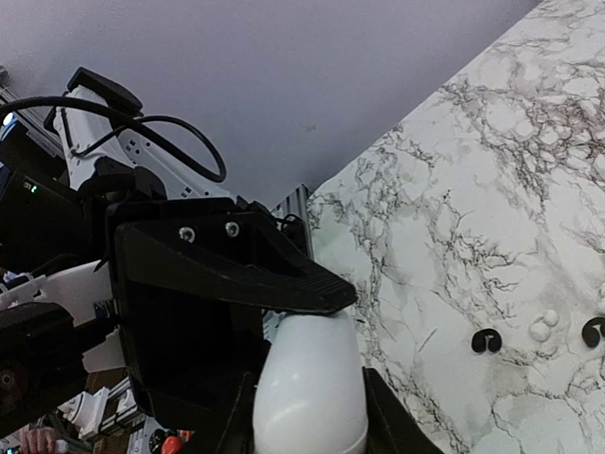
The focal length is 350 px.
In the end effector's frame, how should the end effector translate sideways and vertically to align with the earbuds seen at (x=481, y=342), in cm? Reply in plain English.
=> To center the earbuds seen at (x=481, y=342) on the tool axis, the gripper moves 15.1cm right and 12.1cm down.
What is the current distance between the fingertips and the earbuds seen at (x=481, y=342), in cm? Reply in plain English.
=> The distance separating the earbuds seen at (x=481, y=342) from the fingertips is 22.5cm.
